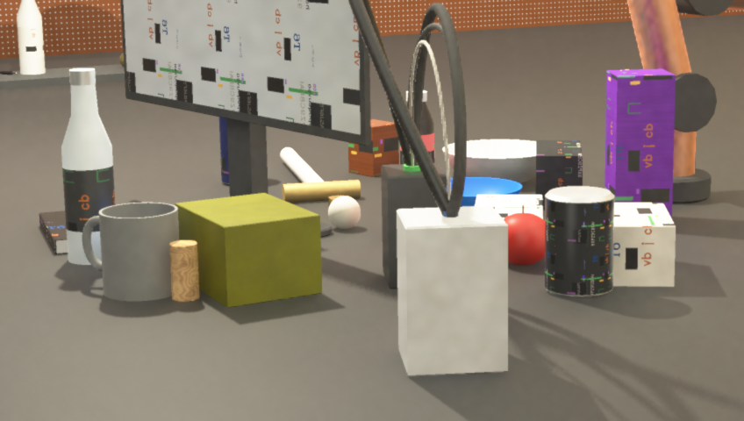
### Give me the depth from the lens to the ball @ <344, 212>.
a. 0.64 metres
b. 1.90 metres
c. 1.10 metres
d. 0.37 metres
b. 1.90 metres

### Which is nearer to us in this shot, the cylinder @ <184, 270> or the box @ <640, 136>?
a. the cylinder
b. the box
a. the cylinder

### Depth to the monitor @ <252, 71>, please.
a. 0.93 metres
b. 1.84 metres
b. 1.84 metres

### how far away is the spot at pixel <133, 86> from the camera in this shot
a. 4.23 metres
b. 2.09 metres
b. 2.09 metres

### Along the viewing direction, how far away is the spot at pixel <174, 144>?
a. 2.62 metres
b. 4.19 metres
a. 2.62 metres

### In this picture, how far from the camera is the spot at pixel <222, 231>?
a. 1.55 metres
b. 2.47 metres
a. 1.55 metres

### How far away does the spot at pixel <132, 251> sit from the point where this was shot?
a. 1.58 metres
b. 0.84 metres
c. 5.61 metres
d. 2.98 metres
a. 1.58 metres

